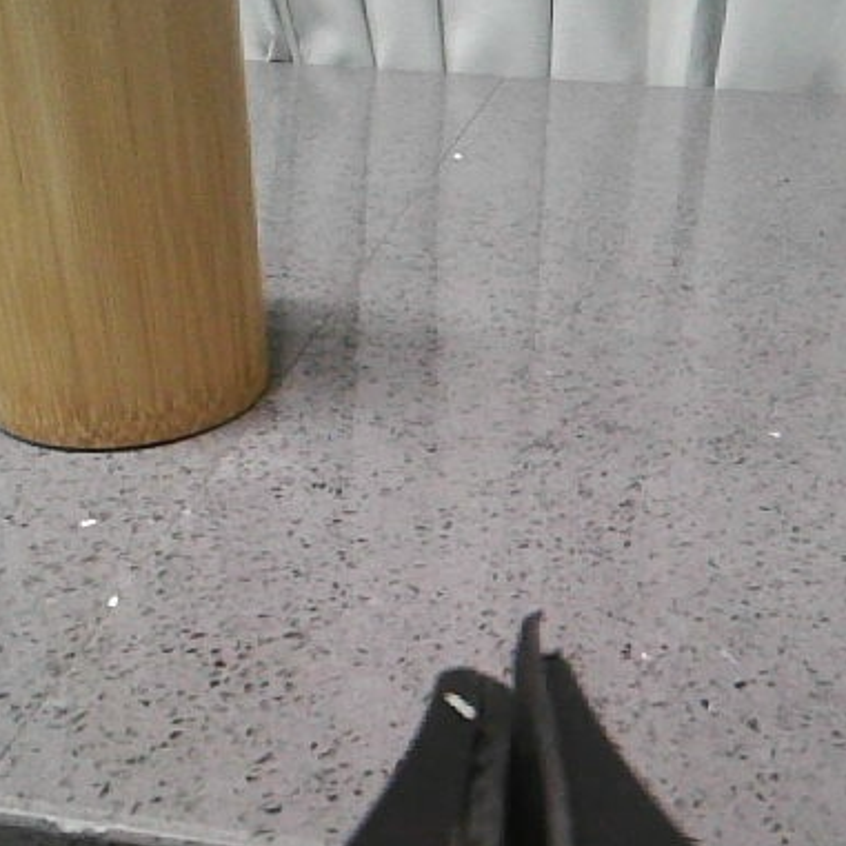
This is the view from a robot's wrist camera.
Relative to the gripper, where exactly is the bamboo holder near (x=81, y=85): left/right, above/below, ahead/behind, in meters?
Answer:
0.096 left, then 0.060 up, then 0.165 forward
